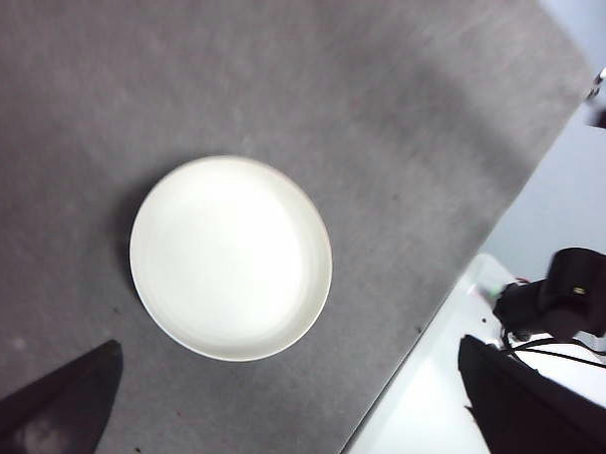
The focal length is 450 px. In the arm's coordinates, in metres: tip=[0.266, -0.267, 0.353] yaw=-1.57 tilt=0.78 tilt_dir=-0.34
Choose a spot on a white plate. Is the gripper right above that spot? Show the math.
White plate: at (230, 255)
Spot straight below the gripper: (182, 396)
Error right in the image ≈ 0.034 m
Error up in the image ≈ 0.138 m
Image right, in the arm's axes = (cos(yaw), sin(yaw)) = (cos(-1.57), sin(-1.57)) = (0.001, -1.000)
Image up, in the arm's axes = (-sin(yaw), cos(yaw)) = (1.000, 0.001)
Move = error right × image right + error up × image up = 0.034 × (0.001, -1.000) + 0.138 × (1.000, 0.001) = (0.138, -0.034) m
Goal = tip + move = (0.266, -0.267) + (0.138, -0.034) = (0.404, -0.301) m
Length of the move = √(0.138² + (-0.034)²) = 0.142 m
Lined up (within 0.02 m)? 0.142 ≥ 0.02, so no
